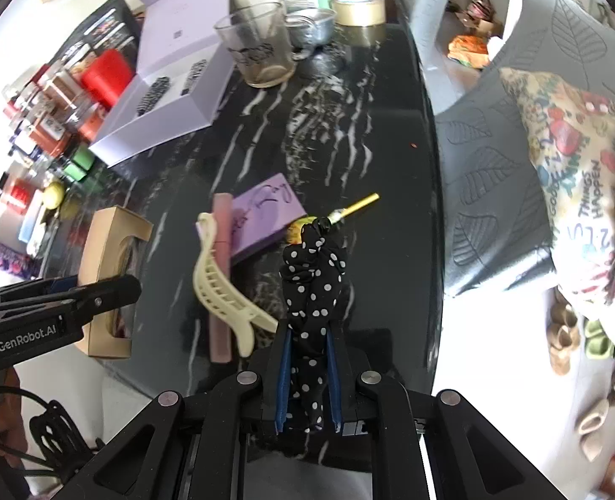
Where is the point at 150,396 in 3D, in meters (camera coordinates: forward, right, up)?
(0.188, -0.152, -0.139)

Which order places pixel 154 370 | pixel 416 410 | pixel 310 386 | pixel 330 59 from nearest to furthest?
pixel 416 410 → pixel 310 386 → pixel 154 370 → pixel 330 59

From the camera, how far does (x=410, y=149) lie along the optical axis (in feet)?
0.725

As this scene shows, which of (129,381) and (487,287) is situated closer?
(129,381)

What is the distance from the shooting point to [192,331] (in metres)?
0.202

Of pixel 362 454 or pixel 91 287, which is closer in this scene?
pixel 91 287

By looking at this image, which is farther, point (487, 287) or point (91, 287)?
point (487, 287)

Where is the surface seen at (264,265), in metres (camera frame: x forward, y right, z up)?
(0.209, -0.035, -0.013)

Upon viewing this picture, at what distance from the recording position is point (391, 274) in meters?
0.186

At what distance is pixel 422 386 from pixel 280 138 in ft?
0.862

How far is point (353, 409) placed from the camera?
0.206 feet

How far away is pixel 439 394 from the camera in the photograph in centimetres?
6.1

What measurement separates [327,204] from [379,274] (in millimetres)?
73

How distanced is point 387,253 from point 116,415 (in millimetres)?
327

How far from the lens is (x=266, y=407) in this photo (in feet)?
0.207

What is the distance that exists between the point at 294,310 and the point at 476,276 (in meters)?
0.298

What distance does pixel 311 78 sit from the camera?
0.291m

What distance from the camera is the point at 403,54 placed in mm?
285

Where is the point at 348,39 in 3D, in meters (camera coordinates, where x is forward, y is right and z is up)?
(0.325, 0.067, 0.352)

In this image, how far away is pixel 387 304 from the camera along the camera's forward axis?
179mm

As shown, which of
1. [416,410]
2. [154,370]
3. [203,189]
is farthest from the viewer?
[203,189]

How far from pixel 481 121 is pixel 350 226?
345 mm

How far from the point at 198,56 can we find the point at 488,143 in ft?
1.739
